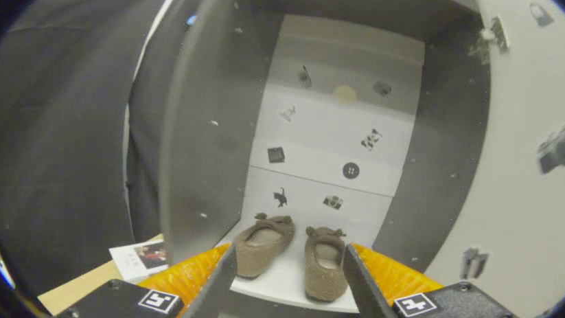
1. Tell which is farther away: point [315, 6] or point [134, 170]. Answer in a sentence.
Between point [315, 6] and point [134, 170], the one lying at greater depth is point [134, 170].
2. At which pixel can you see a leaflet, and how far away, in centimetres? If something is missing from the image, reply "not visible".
[141, 258], 50.8 cm
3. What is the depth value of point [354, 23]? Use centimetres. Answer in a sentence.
Along the camera's viewing axis, point [354, 23] is 43.0 cm out.
